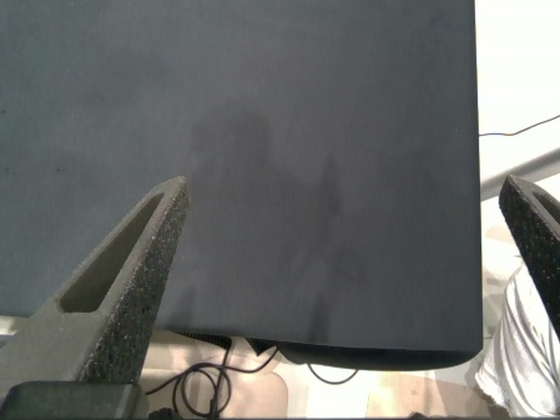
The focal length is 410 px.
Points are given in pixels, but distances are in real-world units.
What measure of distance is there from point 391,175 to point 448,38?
0.18 metres

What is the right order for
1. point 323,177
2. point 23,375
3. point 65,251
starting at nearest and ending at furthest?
1. point 23,375
2. point 65,251
3. point 323,177

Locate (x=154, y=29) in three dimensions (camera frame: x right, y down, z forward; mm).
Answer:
(-107, -155, 353)

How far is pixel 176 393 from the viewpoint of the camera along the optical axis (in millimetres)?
995

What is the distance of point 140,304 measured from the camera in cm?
9.2

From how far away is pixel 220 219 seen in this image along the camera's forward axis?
32.8cm

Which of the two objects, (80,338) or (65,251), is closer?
(80,338)

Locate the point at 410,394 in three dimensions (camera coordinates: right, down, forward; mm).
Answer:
(361, 507, 1090)

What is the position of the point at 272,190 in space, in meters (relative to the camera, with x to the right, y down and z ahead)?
(-0.006, -0.017, 0.343)

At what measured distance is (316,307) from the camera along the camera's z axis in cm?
32.8

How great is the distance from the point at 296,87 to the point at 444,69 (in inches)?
6.51

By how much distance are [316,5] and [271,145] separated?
0.514 ft

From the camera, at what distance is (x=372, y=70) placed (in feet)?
1.28

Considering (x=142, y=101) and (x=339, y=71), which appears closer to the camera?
(x=142, y=101)

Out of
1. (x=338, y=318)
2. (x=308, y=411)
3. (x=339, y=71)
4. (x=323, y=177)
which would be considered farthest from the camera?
(x=308, y=411)

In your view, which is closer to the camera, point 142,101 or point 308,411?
point 142,101

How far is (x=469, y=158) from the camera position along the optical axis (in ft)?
1.28

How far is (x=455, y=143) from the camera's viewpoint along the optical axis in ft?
1.28

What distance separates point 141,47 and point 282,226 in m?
0.19

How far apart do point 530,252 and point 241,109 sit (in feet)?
0.94

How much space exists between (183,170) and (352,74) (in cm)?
18.4

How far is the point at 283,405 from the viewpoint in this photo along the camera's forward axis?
1025mm

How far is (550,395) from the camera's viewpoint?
0.81 m
